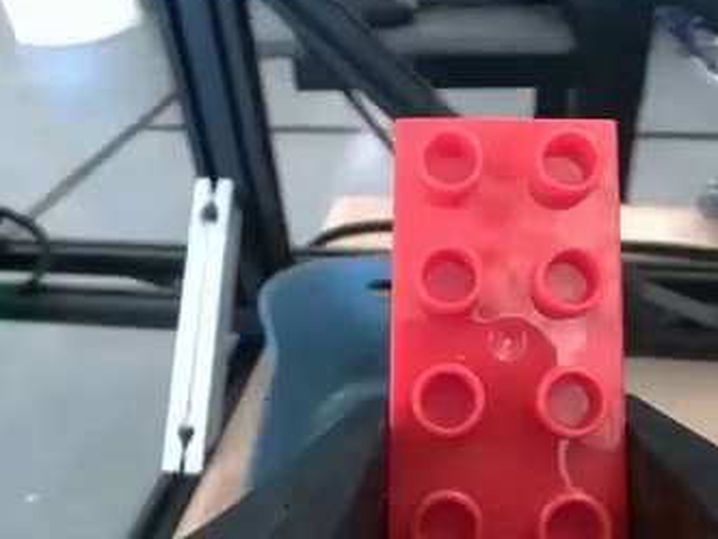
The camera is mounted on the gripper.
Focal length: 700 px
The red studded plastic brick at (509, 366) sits 16mm from the gripper's fingertips.
